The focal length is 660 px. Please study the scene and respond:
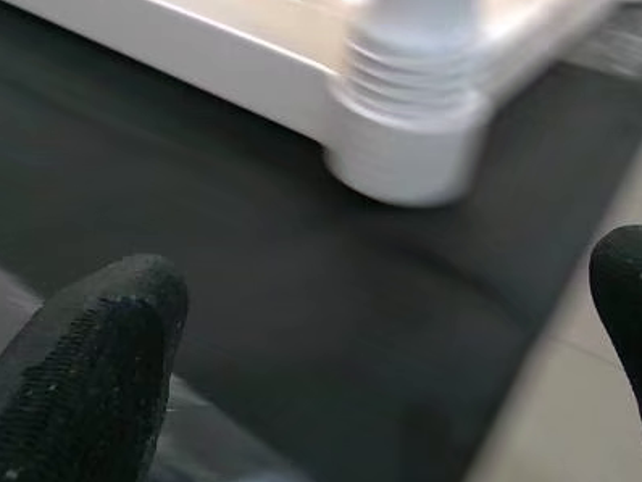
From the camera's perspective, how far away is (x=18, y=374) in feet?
0.22

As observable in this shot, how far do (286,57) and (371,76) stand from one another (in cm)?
4.9

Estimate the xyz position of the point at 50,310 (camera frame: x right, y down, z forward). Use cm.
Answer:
(-3.1, 0.8, 7.8)

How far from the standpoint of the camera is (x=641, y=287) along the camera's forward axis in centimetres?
8.7

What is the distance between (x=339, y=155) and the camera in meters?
0.27

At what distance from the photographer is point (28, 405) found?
0.07m

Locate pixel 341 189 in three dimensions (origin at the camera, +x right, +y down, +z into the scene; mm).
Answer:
(8, -21, 271)

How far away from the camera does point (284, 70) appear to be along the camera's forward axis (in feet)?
0.91

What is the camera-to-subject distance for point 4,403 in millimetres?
65

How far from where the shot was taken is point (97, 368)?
7.2cm

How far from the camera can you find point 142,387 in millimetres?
81

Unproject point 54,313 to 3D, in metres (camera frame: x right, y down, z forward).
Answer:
(-0.031, 0.008, 0.077)

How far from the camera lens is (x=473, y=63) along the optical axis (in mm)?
244
